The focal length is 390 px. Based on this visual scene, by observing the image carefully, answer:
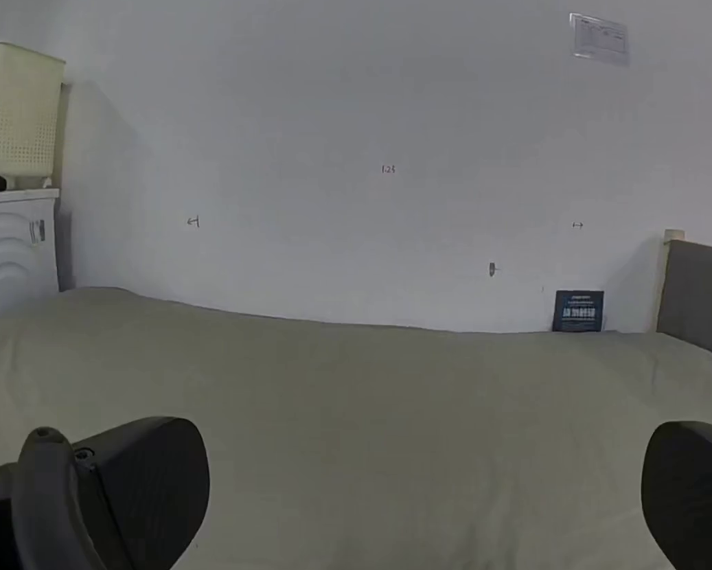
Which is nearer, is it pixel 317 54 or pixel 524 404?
pixel 524 404

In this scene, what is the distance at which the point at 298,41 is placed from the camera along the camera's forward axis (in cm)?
106.4

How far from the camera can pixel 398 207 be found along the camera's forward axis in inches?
44.57

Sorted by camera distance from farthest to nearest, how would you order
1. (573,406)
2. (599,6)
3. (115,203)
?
(115,203)
(599,6)
(573,406)

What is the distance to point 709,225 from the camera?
38.45 inches

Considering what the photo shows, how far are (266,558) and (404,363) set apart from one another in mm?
588

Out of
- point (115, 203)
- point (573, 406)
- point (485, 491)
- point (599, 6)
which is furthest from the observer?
point (115, 203)

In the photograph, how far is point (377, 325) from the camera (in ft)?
3.904

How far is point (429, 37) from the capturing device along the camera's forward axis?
1.002 metres

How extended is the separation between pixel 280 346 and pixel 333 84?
0.770 meters

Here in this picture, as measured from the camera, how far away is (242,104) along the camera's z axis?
1133mm

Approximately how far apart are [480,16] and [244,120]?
81.6cm

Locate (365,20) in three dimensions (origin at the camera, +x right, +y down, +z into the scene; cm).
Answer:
(-0.1, -80.7, 101.8)

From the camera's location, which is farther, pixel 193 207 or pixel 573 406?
pixel 193 207

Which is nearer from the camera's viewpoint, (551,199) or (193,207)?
(551,199)

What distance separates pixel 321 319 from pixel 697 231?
1.338 meters

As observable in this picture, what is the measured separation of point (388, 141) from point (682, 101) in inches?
41.36

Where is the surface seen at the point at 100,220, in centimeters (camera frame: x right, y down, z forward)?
(-99.1, -20.8, 130.3)

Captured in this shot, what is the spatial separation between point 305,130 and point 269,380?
73.9 cm

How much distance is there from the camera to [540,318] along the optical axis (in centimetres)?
114.4

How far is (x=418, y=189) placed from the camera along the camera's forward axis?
3.648 feet

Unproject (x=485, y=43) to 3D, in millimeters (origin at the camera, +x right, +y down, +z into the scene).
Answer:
(373, -731, 980)

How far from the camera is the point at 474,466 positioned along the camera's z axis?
0.520 m
